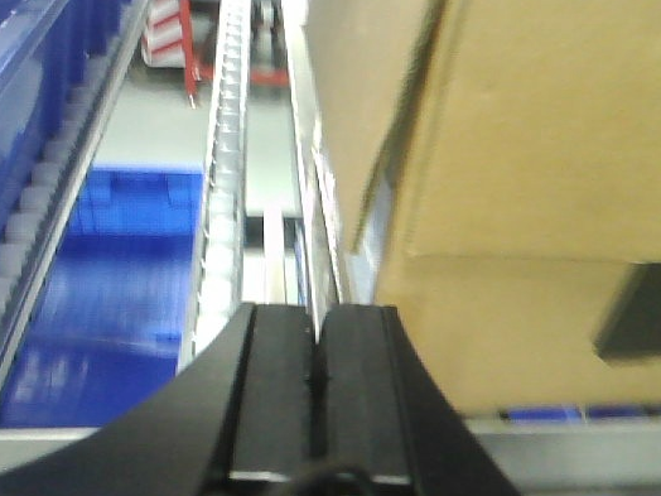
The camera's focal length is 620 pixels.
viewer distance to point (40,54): 46.3 cm
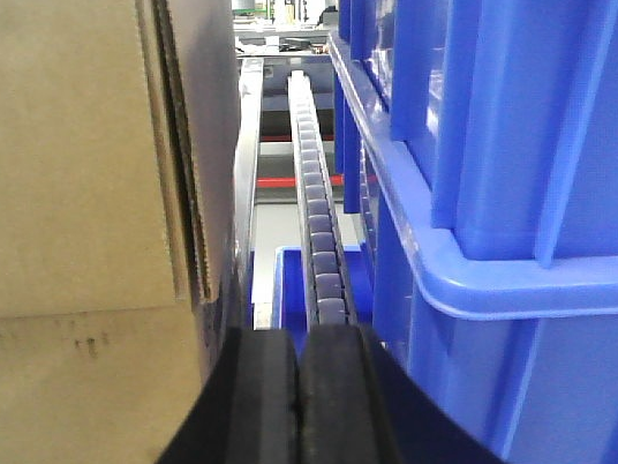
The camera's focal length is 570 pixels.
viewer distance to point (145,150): 19.5 cm
